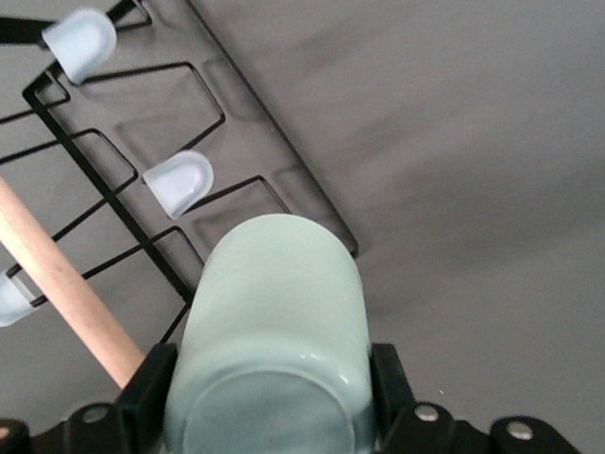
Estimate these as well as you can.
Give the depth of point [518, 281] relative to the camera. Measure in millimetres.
353 mm.

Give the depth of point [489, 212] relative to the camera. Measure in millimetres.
338 mm.

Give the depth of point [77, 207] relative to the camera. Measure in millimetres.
358 mm.

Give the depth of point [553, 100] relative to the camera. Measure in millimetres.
310 mm.

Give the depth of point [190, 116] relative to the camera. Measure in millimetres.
330 mm.

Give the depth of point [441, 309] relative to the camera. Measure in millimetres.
365 mm.

